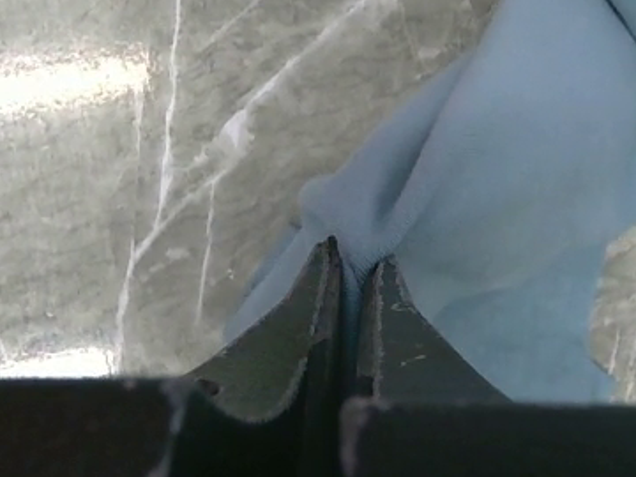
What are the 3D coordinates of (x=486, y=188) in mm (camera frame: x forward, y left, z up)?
(264, -66, 20)

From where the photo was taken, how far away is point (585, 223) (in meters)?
0.287

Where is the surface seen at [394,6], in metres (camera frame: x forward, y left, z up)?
(0.296, -0.034, 0.102)

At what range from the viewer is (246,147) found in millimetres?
292

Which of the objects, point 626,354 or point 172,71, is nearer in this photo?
point 172,71

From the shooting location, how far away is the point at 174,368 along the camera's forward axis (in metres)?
0.299

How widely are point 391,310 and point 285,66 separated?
0.670ft

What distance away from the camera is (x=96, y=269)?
0.288 m

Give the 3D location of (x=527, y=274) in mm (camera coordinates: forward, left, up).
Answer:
(289, -89, -15)

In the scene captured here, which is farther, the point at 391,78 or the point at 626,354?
the point at 626,354

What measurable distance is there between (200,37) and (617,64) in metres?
0.172

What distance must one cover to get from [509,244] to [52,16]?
20.2cm

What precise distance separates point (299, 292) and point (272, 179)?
0.184 m

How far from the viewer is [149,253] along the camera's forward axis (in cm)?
29.1

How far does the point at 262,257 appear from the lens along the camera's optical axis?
30.0 centimetres

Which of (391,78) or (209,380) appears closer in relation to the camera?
(209,380)

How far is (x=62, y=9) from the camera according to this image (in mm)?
272

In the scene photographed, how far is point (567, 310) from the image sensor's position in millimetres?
302

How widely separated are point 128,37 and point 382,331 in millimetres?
220

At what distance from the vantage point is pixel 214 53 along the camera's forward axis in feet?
0.934

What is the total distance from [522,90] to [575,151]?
0.036m

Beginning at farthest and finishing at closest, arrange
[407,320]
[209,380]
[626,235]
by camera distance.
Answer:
[626,235], [407,320], [209,380]

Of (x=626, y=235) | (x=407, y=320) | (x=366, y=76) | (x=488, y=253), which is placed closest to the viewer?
(x=407, y=320)
